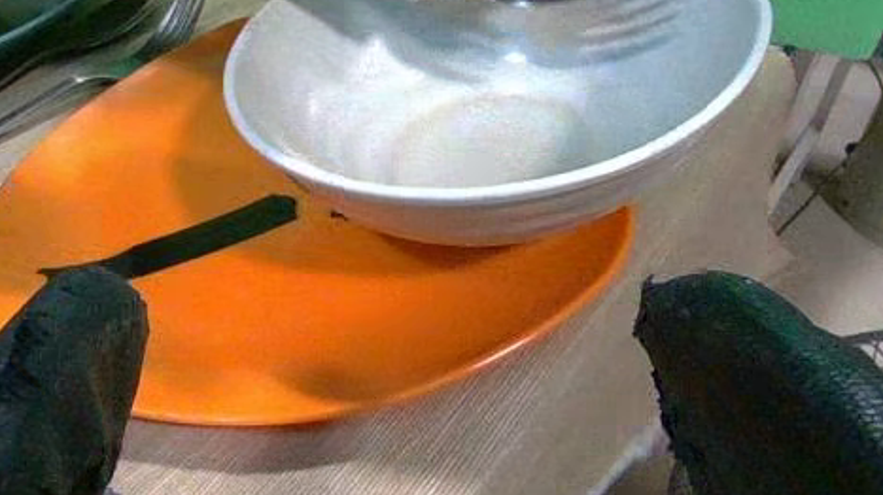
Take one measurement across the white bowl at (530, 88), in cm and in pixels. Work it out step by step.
Real size ≈ 13.6 cm
Edge pixels: (234, 120), (758, 64)
Size in pixels = sqrt((758 - 234)^2 + (120 - 64)^2) = 527 px
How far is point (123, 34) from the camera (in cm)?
38.7
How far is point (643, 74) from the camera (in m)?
0.24
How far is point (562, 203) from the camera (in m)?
0.18
